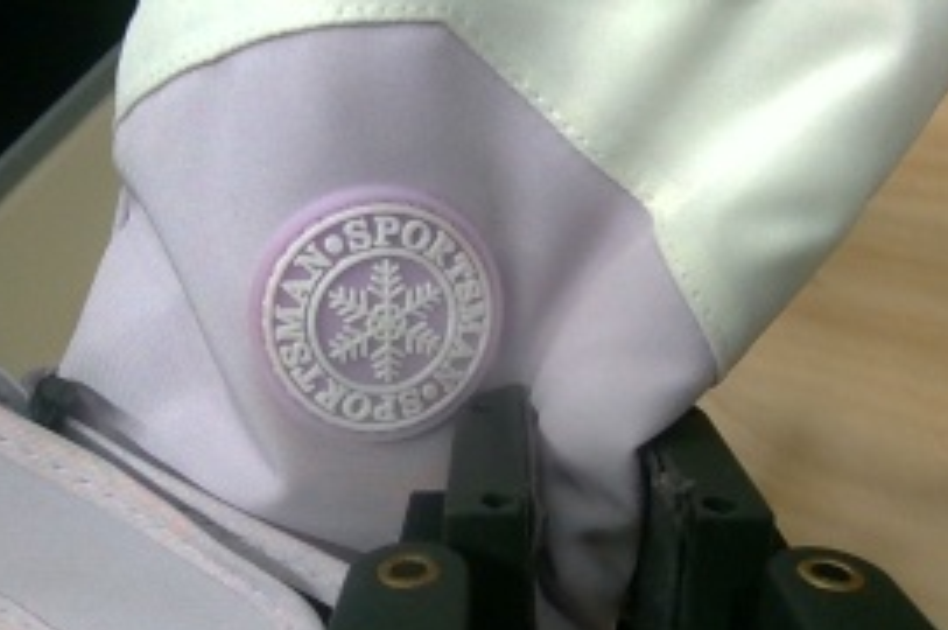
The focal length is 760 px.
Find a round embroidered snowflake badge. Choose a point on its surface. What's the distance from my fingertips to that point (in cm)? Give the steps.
Where the fingertips would meet: pixel (558, 477), depth: about 11.2 cm
Round embroidered snowflake badge: pixel (379, 299), depth: about 8.7 cm
Ahead = object depth - fingertip depth = 8.7 - 11.2 = -2.5 cm
Right of the fingertips: about -2.2 cm
Down from the fingertips: about -2.2 cm
Total distance = sqrt(ahead^2 + right^2 + down^2) = sqrt((-2.5)^2 + (-2.2)^2 + (-2.2)^2) = 4.0 cm
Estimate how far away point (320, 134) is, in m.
0.08
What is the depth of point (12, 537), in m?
0.09
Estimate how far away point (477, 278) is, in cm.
8.7
